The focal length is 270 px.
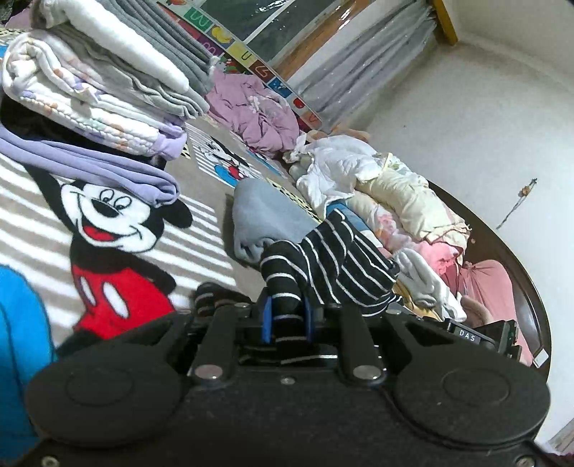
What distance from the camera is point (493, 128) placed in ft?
4.02

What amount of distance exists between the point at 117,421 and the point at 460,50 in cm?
257.4

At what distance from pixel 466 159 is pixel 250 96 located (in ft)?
4.27

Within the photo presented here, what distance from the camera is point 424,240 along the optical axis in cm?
77.0

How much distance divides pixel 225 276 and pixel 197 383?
8.64 inches

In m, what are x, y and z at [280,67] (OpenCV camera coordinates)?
(-0.055, -1.045, 1.479)

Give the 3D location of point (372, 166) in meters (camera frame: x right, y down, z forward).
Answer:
(0.326, -0.254, 0.990)

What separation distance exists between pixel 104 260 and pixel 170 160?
168 millimetres

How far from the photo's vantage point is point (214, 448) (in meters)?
0.04

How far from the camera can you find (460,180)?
1.31 meters

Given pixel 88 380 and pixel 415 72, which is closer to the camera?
pixel 88 380

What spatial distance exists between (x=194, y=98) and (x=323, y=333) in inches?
10.86

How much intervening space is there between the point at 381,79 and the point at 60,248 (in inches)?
80.27

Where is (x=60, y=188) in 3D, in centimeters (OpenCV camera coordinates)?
(-19.6, -3.7, 16.5)

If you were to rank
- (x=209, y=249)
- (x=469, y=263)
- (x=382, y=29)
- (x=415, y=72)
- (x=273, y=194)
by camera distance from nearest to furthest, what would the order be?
1. (x=209, y=249)
2. (x=273, y=194)
3. (x=469, y=263)
4. (x=382, y=29)
5. (x=415, y=72)

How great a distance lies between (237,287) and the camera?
274 mm

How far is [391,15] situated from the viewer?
52.14 inches

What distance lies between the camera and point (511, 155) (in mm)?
1114

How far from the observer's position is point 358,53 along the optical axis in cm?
146.0

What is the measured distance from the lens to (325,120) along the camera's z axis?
1.74 metres

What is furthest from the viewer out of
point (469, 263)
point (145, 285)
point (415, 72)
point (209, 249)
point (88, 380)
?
point (415, 72)

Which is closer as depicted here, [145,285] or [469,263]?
[145,285]
